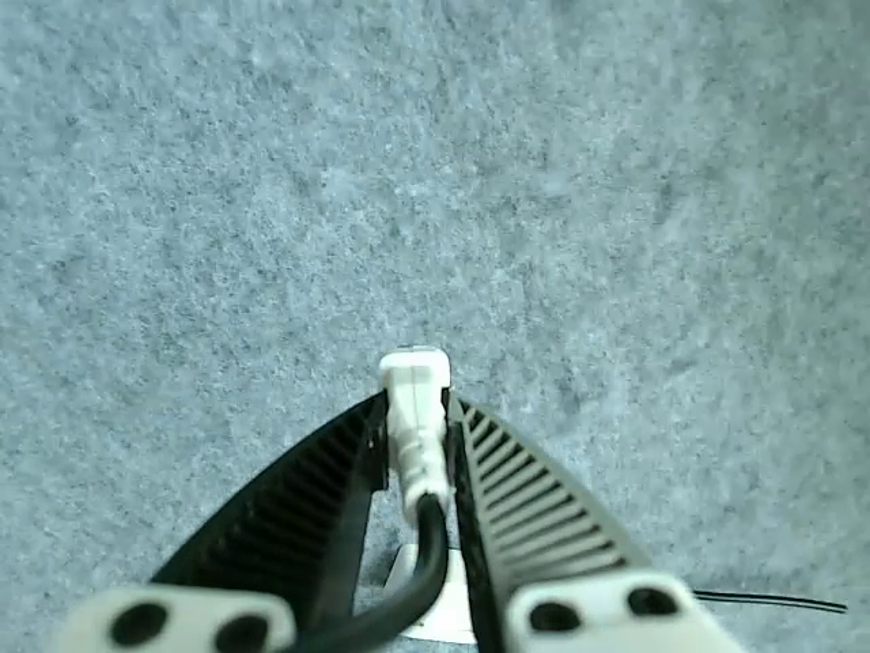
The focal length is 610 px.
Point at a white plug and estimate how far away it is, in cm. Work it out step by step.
Position in the image: (415, 373)
Endpoints: (388, 436), (444, 435)
Span in pixels = sqrt((444 - 388)^2 + (436 - 435)^2) = 56 px
True span: about 1.2 cm
Distance = focal length * true span / span in pixels = 610 * 1.2 / 56 = 13.1 cm
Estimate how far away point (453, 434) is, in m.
0.12
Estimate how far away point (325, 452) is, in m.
0.12
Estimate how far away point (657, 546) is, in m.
0.26
